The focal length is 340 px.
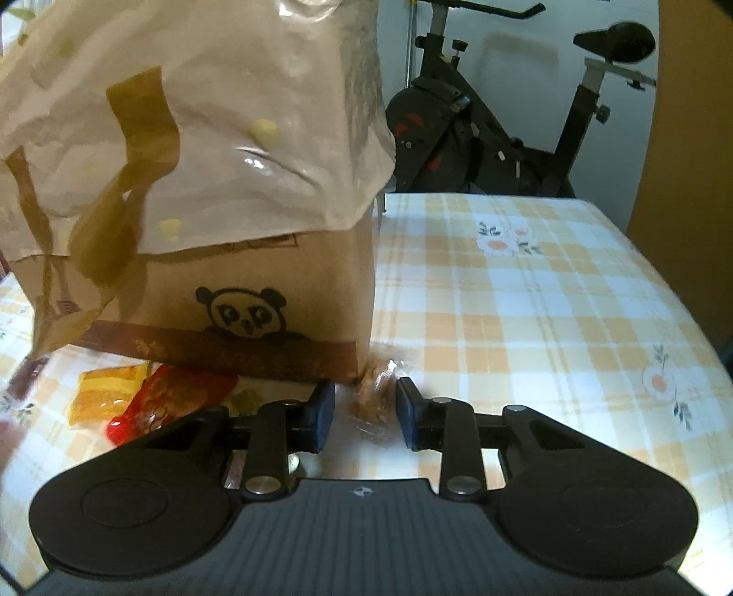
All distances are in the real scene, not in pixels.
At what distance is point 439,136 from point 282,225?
3.780 feet

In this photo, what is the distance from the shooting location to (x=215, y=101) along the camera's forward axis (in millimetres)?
86

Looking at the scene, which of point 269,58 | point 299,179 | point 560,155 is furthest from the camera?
point 560,155

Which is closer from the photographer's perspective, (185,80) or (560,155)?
(185,80)

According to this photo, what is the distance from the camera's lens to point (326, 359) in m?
0.162

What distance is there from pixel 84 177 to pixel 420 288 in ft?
0.701

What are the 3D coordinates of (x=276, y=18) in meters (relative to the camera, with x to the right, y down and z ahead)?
(-0.024, -0.079, 0.068)

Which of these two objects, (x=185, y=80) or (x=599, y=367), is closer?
(x=185, y=80)

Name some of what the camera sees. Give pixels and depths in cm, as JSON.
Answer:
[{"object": "small brown snack", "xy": [373, 404], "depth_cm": 16.0}, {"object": "exercise bike", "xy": [504, 138], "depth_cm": 85.6}]

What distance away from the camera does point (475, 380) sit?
17.3 centimetres

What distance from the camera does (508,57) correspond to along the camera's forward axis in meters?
0.935

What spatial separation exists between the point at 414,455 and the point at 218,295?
11.4 cm

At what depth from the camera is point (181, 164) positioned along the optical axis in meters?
0.101

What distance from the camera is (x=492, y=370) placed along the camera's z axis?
17.6 cm

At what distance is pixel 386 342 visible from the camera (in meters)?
0.199

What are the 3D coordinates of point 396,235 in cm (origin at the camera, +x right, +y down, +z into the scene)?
(2.9, -6.0, 29.8)

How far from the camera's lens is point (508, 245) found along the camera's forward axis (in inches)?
10.80

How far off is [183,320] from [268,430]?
0.356 feet
